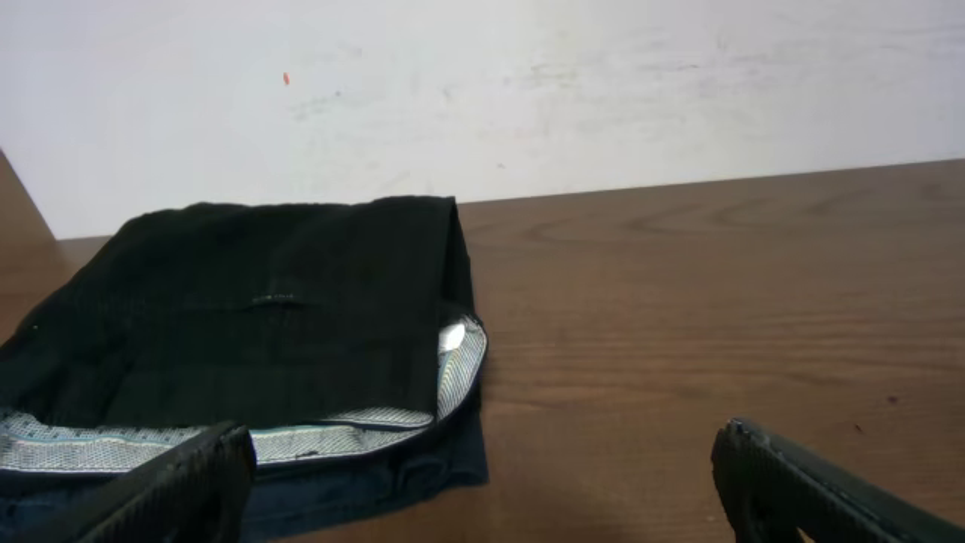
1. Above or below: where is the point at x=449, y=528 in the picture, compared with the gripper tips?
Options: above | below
below
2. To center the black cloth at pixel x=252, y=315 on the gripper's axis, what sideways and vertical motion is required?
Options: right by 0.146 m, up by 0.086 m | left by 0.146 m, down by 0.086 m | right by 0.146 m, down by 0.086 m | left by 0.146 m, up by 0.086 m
left by 0.146 m, down by 0.086 m
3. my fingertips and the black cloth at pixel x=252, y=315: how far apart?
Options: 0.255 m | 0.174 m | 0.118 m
0.255 m
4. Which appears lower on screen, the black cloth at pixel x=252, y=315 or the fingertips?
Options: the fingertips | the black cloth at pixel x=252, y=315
the fingertips
